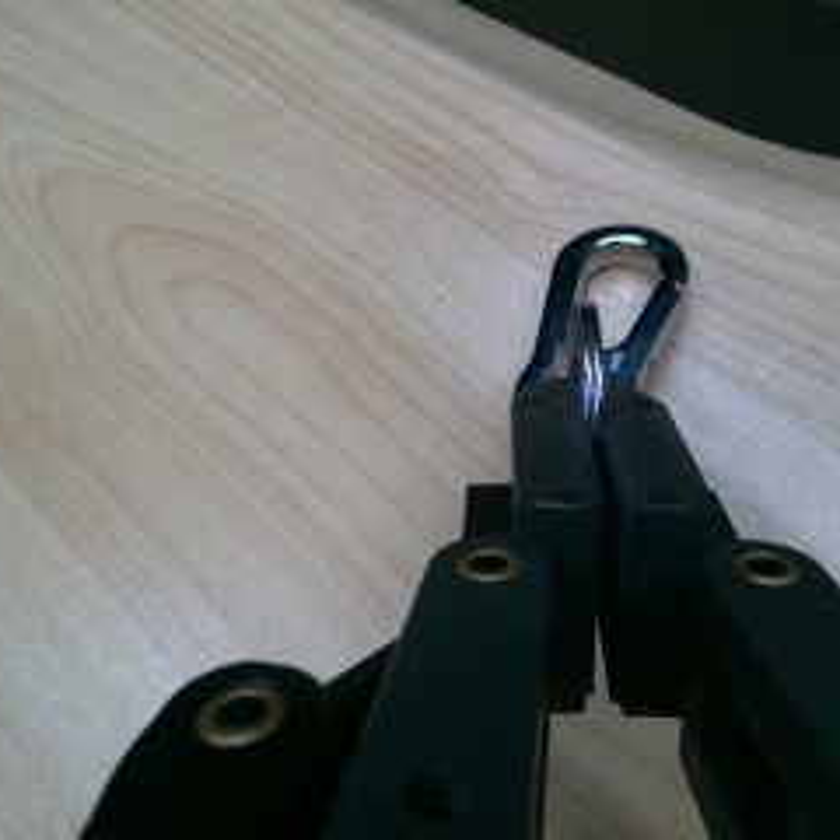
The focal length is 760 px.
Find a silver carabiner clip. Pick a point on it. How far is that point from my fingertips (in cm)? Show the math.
Where the fingertips would meet: pixel (580, 464), depth ~ 11.2 cm
Silver carabiner clip: pixel (621, 246), depth ~ 13.8 cm
Forward = object depth - fingertip depth = 13.8 - 11.2 = 2.6 cm
Right of the fingertips ~ 1.0 cm
Down from the fingertips ~ -3.8 cm
Total distance = sqrt(forward**2 + right**2 + down**2) = sqrt(2.6**2 + 1.0**2 + (-3.8)**2) = 4.7 cm
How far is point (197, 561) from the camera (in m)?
0.124
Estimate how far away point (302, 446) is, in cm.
13.1
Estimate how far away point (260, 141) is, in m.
0.166
